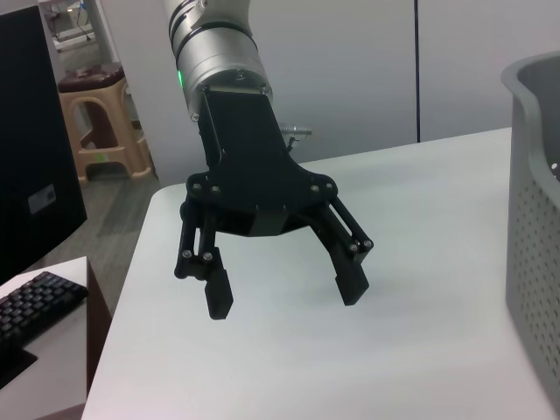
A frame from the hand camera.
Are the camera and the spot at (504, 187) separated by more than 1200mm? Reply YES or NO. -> NO
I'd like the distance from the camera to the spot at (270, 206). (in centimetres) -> about 30.6cm
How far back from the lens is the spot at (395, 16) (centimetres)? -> about 68.9cm
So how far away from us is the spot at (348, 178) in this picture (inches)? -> about 26.7in
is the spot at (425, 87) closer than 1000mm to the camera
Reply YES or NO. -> YES
